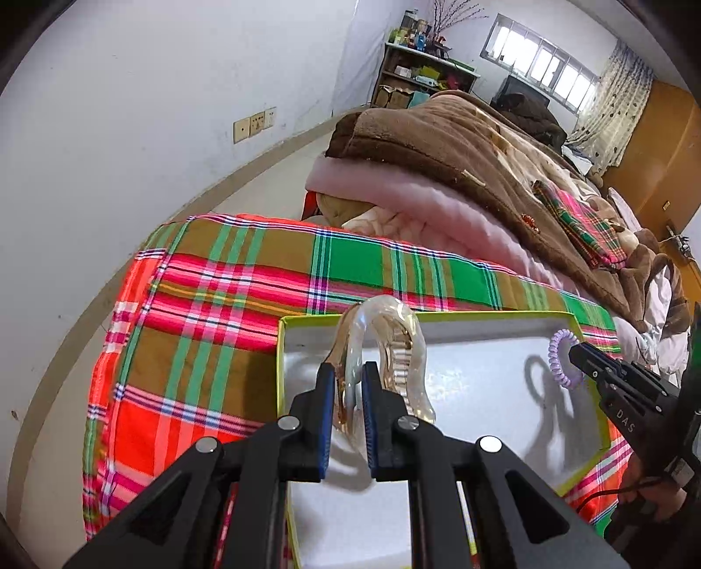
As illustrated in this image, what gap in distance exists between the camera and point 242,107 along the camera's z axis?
741mm

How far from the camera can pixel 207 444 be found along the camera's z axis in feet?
0.210

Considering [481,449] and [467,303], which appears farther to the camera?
[467,303]

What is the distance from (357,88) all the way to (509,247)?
1.760 m

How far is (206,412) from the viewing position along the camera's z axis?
5.24 inches

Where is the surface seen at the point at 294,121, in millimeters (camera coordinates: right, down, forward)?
(-252, -883, 1088)

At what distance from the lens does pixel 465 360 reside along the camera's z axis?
0.621 ft

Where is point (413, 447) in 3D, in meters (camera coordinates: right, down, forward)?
(0.020, 0.043, 0.069)

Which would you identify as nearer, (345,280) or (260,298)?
(260,298)

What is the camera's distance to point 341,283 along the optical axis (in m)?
0.204

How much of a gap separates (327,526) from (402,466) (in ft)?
0.320

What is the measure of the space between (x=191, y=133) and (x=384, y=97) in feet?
5.574

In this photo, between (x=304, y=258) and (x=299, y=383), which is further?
(x=304, y=258)

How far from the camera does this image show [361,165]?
0.354m

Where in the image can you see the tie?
(559, 357)

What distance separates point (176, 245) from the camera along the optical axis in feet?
0.620

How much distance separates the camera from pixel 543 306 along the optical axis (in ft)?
0.804

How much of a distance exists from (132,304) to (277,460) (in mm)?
174
